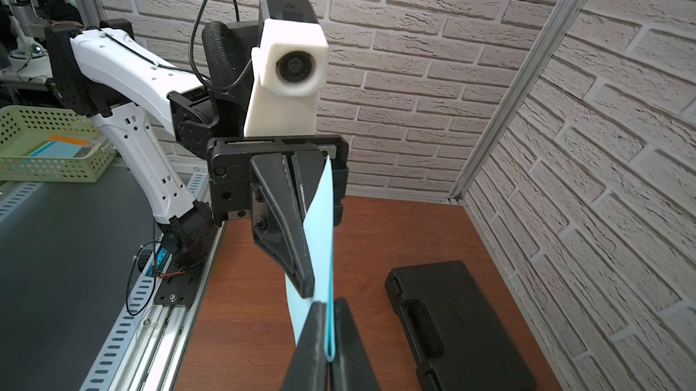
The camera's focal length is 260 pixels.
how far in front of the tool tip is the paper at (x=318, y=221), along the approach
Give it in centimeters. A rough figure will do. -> 4
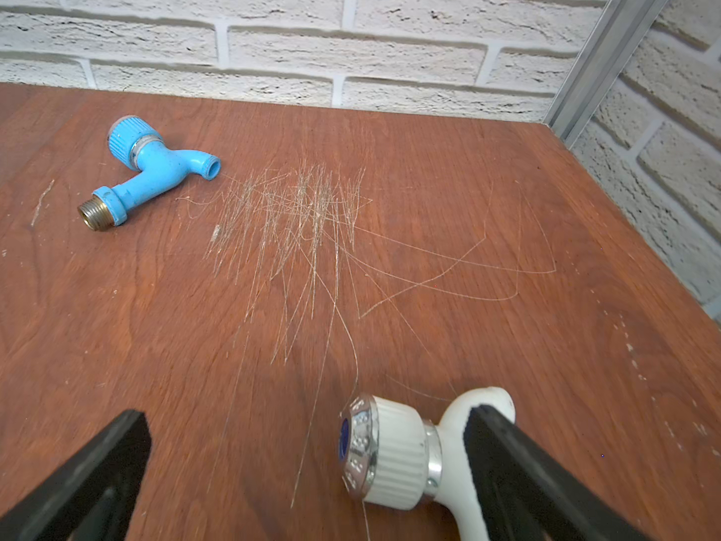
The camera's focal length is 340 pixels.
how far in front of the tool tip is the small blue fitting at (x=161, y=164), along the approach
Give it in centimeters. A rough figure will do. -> 19
